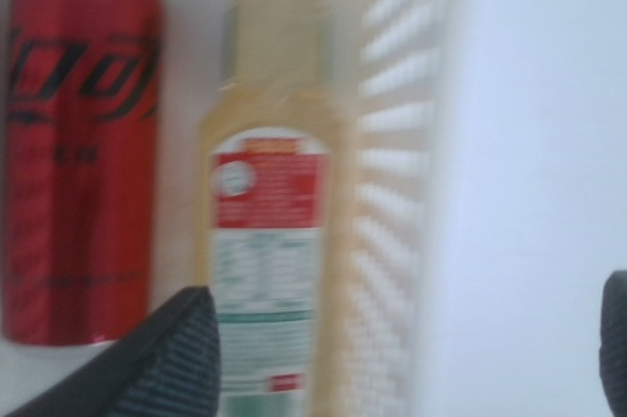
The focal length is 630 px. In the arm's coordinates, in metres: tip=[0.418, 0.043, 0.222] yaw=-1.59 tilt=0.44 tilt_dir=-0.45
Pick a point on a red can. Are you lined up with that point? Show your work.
Red can: at (85, 9)
Where the gripper would land: (331, 246)
Gap right in the image: about -0.090 m
Gap up in the image: about 0.094 m
Image right, in the arm's axes = (cos(yaw), sin(yaw)) = (cos(-1.59), sin(-1.59)) = (-0.019, -1.000)
Image up, in the arm's axes = (-sin(yaw), cos(yaw)) = (1.000, -0.019)
Move = gap right * image right + gap up * image up = -0.090 * (-0.019, -1.000) + 0.094 * (1.000, -0.019) = (0.096, 0.088) m
Target = tip + move = (0.418, 0.043) + (0.096, 0.088) = (0.514, 0.131) m
Length of the move = sqrt(0.096^2 + 0.088^2) = 0.130 m
Lined up (within 0.02 m)? 0.130 >= 0.02, so no
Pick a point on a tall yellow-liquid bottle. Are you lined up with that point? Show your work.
Tall yellow-liquid bottle: at (271, 145)
Where the gripper would land: (331, 246)
Gap right in the image: about -0.027 m
Gap up in the image: about 0.044 m
Image right, in the arm's axes = (cos(yaw), sin(yaw)) = (cos(-1.59), sin(-1.59)) = (-0.019, -1.000)
Image up, in the arm's axes = (-sin(yaw), cos(yaw)) = (1.000, -0.019)
Move = gap right * image right + gap up * image up = -0.027 * (-0.019, -1.000) + 0.044 * (1.000, -0.019) = (0.045, 0.026) m
Target = tip + move = (0.418, 0.043) + (0.045, 0.026) = (0.463, 0.069) m
Length of the move = sqrt(0.045^2 + 0.026^2) = 0.052 m
Lined up (within 0.02 m)? 0.052 >= 0.02, so no
